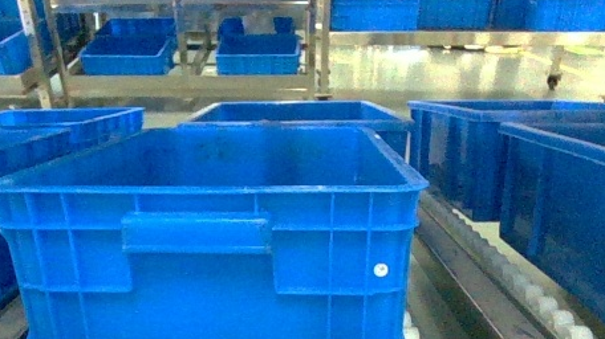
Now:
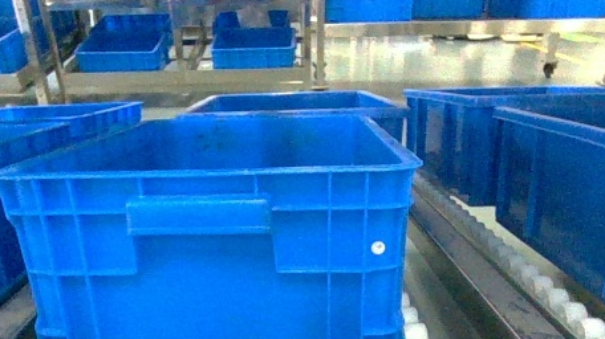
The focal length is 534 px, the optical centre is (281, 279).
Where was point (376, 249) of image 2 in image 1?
[378, 271]
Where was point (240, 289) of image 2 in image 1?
[238, 309]
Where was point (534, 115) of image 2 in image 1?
[540, 132]
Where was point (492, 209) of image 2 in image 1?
[496, 225]
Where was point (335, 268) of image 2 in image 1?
[336, 290]
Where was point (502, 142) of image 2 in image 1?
[507, 158]
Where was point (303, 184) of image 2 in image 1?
[304, 204]
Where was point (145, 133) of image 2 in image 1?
[144, 142]
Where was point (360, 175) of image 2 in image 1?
[363, 195]
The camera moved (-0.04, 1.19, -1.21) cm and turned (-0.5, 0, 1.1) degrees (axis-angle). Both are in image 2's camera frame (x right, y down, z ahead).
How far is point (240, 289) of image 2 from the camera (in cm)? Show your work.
Same point in image 1: (238, 309)
Lens distortion: small
Without the rotation = (238, 309) rotated by (0.5, 0, -1.1) degrees = (239, 305)
Disparity in y = 305 − 289 = 16 px
Pixels from centre = 305 − 279 = 26 px
Depth = (focal length × move down − pixels from centre × move ahead) / disparity = (534 × 1.19 − 26 × (-1.21)) / 16 = (635.46 − (-31.46)) / 16 = 666.92 / 16 = 41.7 cm
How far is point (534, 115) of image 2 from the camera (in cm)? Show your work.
Same point in image 1: (540, 132)
Lens distortion: small
Without the rotation = (540, 132) rotated by (0.5, 0, -1.1) degrees = (538, 122)
Disparity in y = 122 − 115 = 7 px, too small to triangulate
Depth ≈ 66.0 cm
